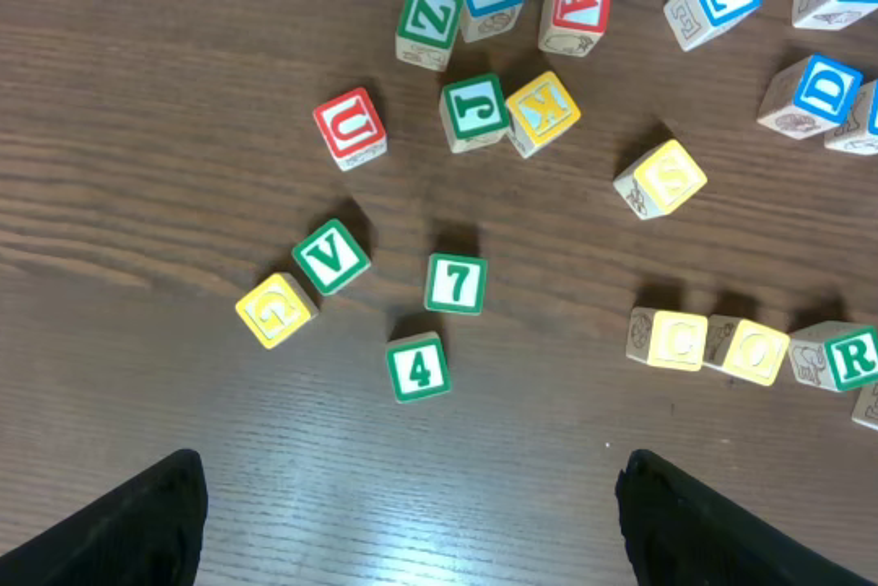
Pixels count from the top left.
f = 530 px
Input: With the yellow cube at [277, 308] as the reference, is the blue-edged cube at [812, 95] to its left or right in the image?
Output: right
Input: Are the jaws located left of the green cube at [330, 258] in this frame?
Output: no
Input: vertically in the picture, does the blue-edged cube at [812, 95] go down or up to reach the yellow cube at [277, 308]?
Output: down
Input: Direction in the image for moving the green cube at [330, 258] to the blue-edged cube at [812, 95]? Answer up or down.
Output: up
